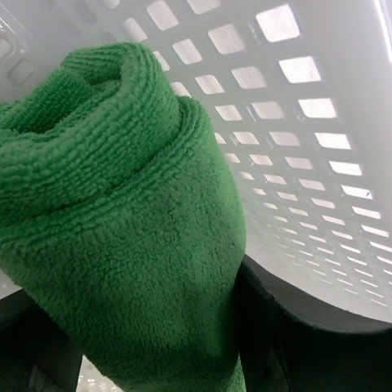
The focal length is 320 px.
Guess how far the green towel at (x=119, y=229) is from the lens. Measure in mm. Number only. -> 63
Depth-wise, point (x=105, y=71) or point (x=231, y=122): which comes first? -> point (x=105, y=71)
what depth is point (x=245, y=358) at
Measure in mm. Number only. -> 111
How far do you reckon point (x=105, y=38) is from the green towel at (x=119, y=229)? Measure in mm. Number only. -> 69
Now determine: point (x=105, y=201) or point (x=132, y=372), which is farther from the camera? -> point (x=132, y=372)
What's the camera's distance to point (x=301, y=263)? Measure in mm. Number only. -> 172
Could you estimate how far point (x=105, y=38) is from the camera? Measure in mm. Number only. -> 99
